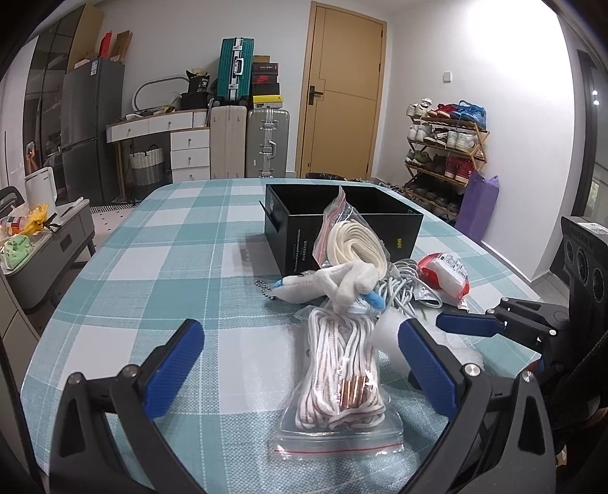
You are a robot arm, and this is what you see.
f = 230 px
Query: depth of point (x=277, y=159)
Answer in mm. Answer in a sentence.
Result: From the viewpoint of this photo, point (x=277, y=159) is 1844 mm away.
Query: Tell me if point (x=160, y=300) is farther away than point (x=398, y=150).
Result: nope
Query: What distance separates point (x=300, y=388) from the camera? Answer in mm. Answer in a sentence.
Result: The distance from the camera to point (x=300, y=388) comes out to 127 mm.
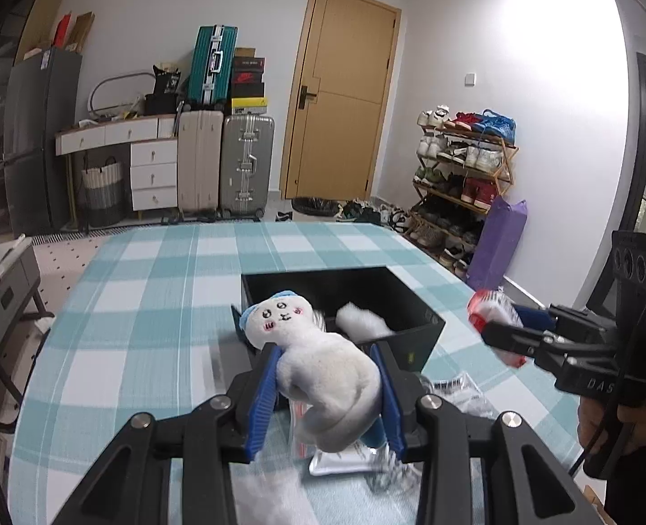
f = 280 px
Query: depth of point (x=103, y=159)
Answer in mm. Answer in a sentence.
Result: From the viewpoint of this photo, point (x=103, y=159) is 1552 mm away.
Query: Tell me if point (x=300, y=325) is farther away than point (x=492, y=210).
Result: nope
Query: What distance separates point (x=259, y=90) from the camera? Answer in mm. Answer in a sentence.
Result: The distance from the camera to point (x=259, y=90) comes out to 1646 mm.
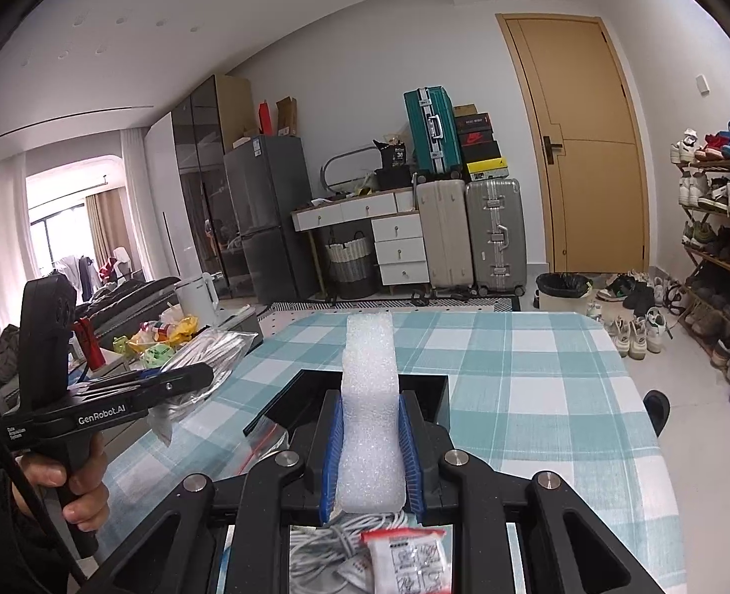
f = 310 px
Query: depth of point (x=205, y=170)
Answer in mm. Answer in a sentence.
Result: From the viewpoint of this photo, point (x=205, y=170) is 2538 mm away.
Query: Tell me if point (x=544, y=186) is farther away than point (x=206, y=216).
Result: nope
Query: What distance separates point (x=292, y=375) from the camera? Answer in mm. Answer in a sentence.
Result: The distance from the camera to point (x=292, y=375) comes out to 497 mm.
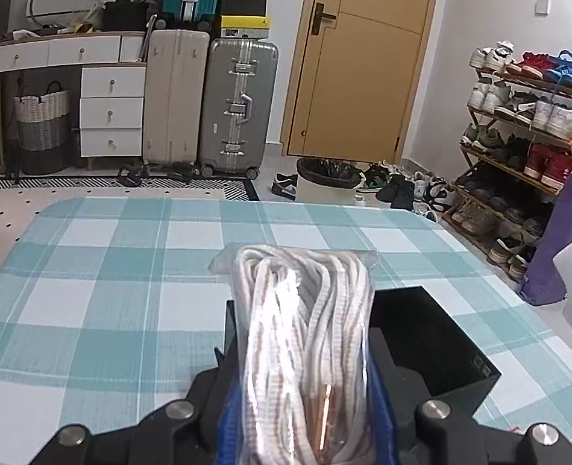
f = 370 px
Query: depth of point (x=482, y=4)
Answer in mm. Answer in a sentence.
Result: From the viewpoint of this photo, point (x=482, y=4) is 1750 mm away.
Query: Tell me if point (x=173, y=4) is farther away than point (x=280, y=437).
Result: yep
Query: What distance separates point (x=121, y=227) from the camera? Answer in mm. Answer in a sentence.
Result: The distance from the camera to point (x=121, y=227) comes out to 477 mm.
